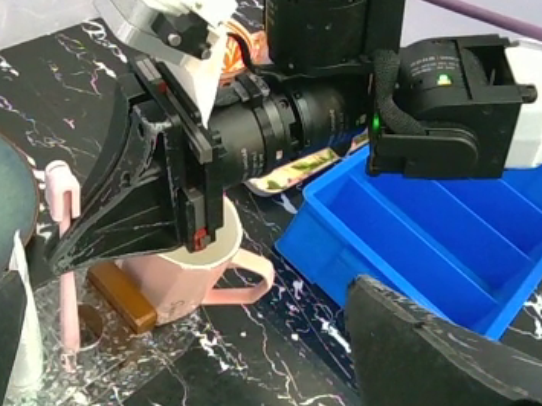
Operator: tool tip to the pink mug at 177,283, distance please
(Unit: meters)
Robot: 0.274
